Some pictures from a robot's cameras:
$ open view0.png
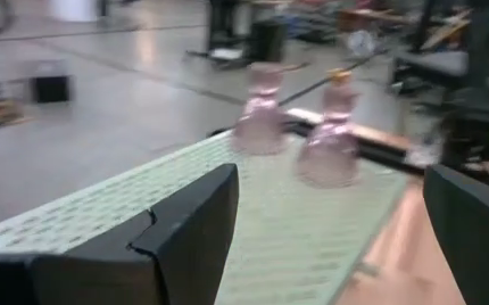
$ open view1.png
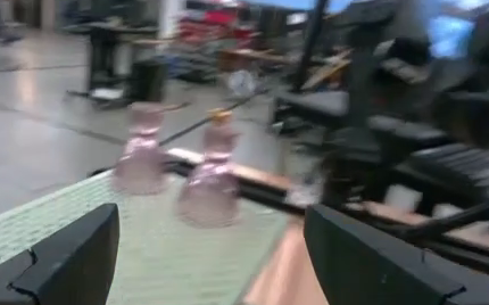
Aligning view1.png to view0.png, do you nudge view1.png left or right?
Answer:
right
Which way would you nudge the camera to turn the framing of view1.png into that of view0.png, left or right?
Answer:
left
